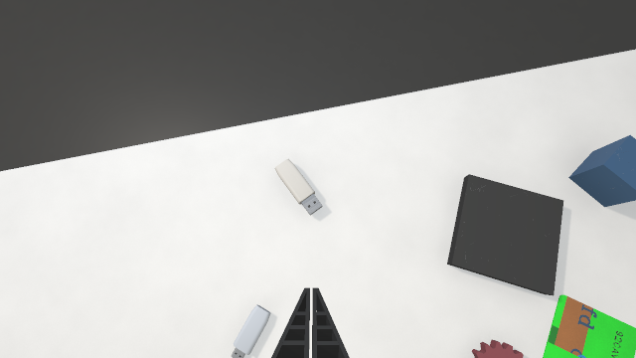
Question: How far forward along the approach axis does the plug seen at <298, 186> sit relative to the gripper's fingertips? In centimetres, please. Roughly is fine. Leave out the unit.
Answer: 12

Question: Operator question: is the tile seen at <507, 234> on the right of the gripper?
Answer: yes

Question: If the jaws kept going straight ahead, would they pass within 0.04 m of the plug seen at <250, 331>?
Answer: no

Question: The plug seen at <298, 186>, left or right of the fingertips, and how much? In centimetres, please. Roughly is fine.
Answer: 1 left

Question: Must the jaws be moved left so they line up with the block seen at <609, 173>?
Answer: no

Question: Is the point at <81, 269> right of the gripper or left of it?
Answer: left

